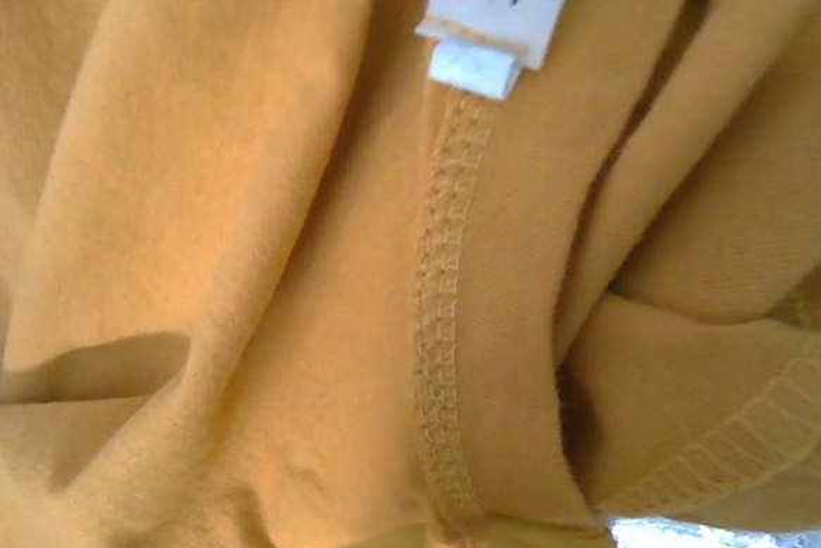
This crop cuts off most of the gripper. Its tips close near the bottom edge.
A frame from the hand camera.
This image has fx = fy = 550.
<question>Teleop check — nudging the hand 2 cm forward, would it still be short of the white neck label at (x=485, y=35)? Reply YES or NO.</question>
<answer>NO</answer>
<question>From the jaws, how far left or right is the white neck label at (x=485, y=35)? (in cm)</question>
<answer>right 0.3</answer>
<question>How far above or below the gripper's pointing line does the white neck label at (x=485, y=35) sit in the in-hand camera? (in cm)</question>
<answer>up 7.7</answer>
